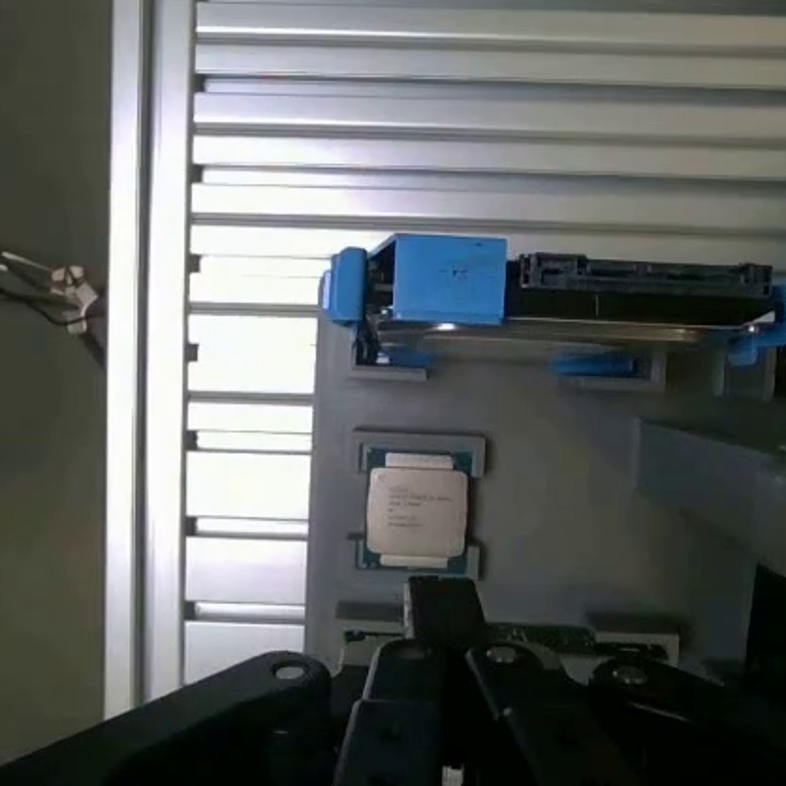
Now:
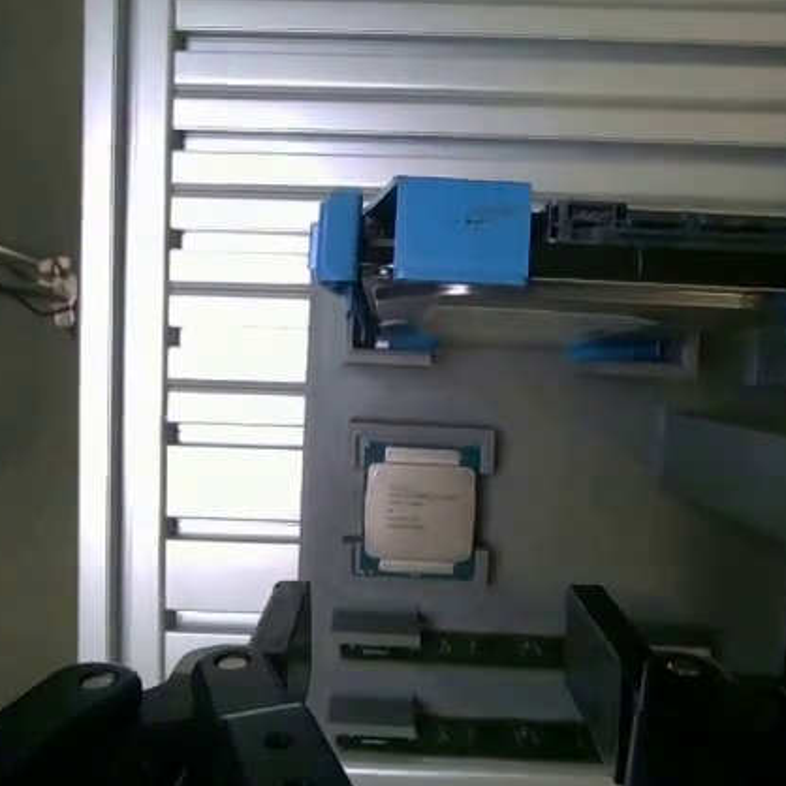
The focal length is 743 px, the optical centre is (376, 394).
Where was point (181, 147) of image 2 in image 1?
[199, 180]
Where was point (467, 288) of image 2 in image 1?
[453, 326]
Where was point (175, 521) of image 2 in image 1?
[194, 520]
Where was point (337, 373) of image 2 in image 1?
[342, 386]
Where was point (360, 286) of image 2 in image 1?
[364, 321]
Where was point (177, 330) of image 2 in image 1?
[195, 346]
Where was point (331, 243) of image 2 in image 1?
[341, 290]
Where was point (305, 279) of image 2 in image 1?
[314, 301]
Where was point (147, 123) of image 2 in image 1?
[169, 159]
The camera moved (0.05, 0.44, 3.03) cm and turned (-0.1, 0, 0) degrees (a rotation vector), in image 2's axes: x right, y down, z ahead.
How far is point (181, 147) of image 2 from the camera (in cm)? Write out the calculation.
In image 1: (199, 180)
Lens distortion: small
Corrected for the turn = (199, 180) rotated by (0.1, 0, 0) degrees = (199, 179)
Parallax in y = 179 − 147 = 32 px
Pixels from centre = 179 − 394 = -215 px
Depth = (focal length × move down − pixels from centre × move ahead) / parallax = (743 × 0.44 − (-215) × 3.03) / 32 = (326.92 − (-651.45)) / 32 = 978.37 / 32 = 30.6 cm
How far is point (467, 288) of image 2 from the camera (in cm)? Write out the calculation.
In image 1: (453, 326)
Lens distortion: small
Corrected for the turn = (453, 326) rotated by (0.1, 0, 0) degrees = (453, 325)
Parallax in y = 325 − 288 = 37 px
Pixels from centre = 325 − 394 = -69 px
Depth = (focal length × move down − pixels from centre × move ahead) / parallax = (743 × 0.44 − (-69) × 3.03) / 37 = (326.92 − (-209.07)) / 37 = 535.99 / 37 = 14.5 cm
